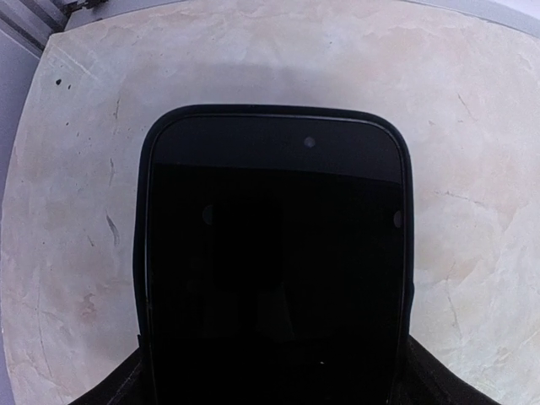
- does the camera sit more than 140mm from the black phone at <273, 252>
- no
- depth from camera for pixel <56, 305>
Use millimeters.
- 112mm
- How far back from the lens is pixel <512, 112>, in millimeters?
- 102mm
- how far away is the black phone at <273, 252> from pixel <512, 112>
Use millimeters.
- 125mm
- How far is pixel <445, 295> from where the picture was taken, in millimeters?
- 96mm
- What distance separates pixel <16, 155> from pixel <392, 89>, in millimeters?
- 198mm
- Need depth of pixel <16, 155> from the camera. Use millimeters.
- 126mm
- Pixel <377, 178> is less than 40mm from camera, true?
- no
